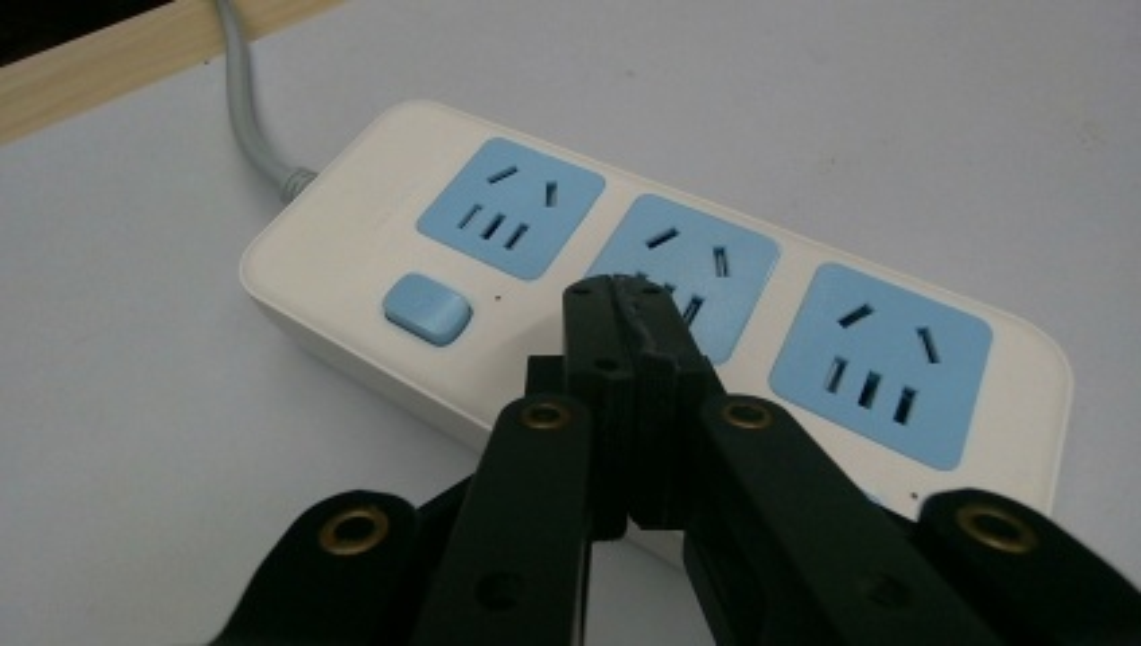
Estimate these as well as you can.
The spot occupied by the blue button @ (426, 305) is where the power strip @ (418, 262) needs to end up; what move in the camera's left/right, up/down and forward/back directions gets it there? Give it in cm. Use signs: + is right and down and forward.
(0, 1, -1)
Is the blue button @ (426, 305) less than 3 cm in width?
Yes
